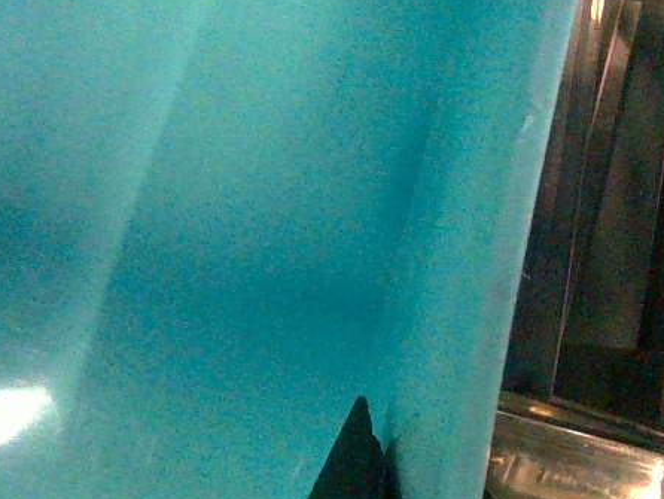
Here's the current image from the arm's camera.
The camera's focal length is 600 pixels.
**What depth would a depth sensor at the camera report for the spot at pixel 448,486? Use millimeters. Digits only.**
64

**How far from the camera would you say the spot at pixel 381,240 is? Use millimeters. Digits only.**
171

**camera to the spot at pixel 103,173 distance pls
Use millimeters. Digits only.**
176

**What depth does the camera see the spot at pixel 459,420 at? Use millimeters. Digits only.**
66

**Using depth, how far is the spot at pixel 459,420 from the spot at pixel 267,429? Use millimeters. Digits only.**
102

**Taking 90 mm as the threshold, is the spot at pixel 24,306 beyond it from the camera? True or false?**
true

